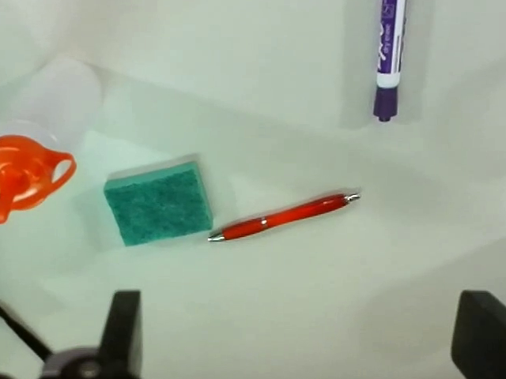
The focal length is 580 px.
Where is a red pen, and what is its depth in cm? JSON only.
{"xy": [331, 203], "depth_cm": 50.1}
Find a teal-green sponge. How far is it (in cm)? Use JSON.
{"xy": [156, 199], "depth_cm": 49.5}
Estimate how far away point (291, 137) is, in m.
0.483
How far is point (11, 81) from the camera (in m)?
0.467
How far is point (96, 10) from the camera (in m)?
0.439
